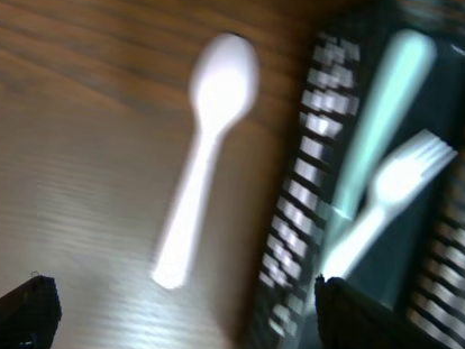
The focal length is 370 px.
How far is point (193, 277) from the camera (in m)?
0.242
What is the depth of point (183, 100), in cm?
21.7
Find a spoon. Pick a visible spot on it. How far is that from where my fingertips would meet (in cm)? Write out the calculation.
Where the fingertips would meet: at (179, 296), depth ≈ 9.5 cm
Spoon: at (224, 79), depth ≈ 21.3 cm
Forward = object depth - fingertip depth = 21.3 - 9.5 = 11.8 cm
Right of the fingertips ≈ 2.5 cm
Down from the fingertips ≈ -8.6 cm
Straight-line distance = sqrt(forward^2 + right^2 + down^2) = sqrt(11.8^2 + 2.5^2 + (-8.6)^2) = 14.8 cm
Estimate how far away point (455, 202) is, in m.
0.222
